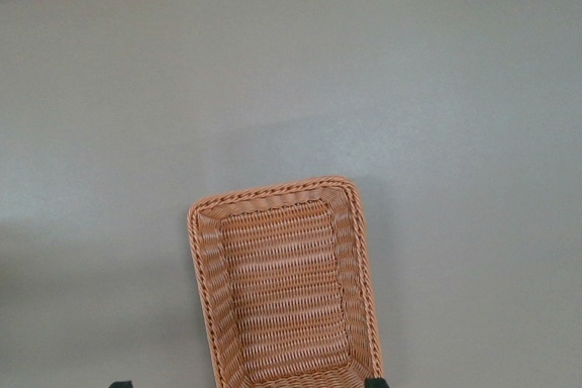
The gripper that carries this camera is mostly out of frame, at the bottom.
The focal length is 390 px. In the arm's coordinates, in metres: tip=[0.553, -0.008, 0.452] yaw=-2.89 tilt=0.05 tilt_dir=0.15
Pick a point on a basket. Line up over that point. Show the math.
Basket: pixel (279, 250)
Going straight down, the gripper lands at: (281, 251)
Offset right in the image ≈ -0.003 m
Offset up in the image ≈ 0.002 m
Image right, in the arm's axes = (cos(yaw), sin(yaw)) = (cos(-2.89), sin(-2.89)) = (-0.969, -0.249)
Image up, in the arm's axes = (-sin(yaw), cos(yaw)) = (0.249, -0.969)
Move = offset right · image right + offset up · image up = -0.003 · (-0.969, -0.249) + 0.002 · (0.249, -0.969) = (0.003, -0.001) m
New position = tip + move = (0.553, -0.008) + (0.003, -0.001) = (0.556, -0.009) m
Distance to move = √(0.003² + (-0.001)²) = 0.003 m
Lined up already (within 0.02 m)? 0.003 < 0.02, so yes
